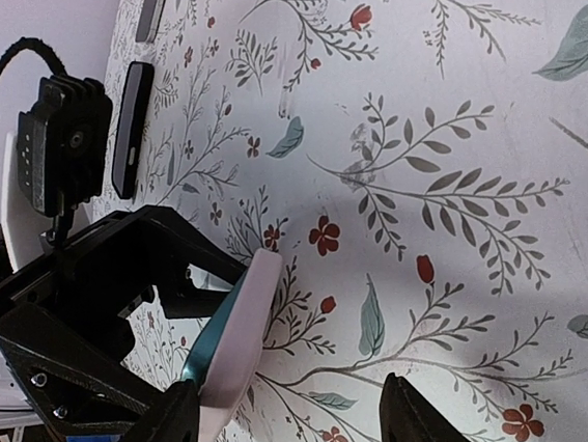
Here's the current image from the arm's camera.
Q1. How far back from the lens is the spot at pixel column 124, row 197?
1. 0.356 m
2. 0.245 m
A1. 1

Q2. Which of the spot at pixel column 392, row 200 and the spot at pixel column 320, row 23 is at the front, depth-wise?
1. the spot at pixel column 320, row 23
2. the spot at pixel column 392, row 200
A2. 2

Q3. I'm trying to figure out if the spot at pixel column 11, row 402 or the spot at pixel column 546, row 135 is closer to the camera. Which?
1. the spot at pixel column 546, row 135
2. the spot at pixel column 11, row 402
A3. 1

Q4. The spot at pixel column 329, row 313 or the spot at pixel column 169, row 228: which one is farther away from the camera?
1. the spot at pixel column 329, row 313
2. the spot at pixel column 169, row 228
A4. 2

